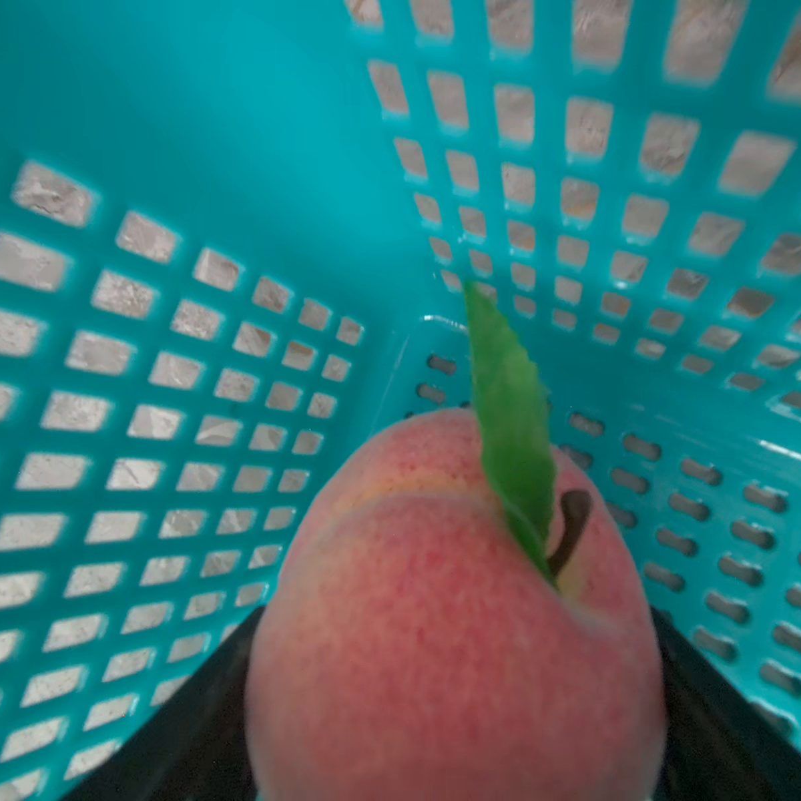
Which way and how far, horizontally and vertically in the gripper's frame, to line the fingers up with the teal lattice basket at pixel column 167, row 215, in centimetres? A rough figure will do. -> Left 5 centimetres and up 8 centimetres.
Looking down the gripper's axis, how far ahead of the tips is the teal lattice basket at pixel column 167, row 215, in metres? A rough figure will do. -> 0.02 metres.
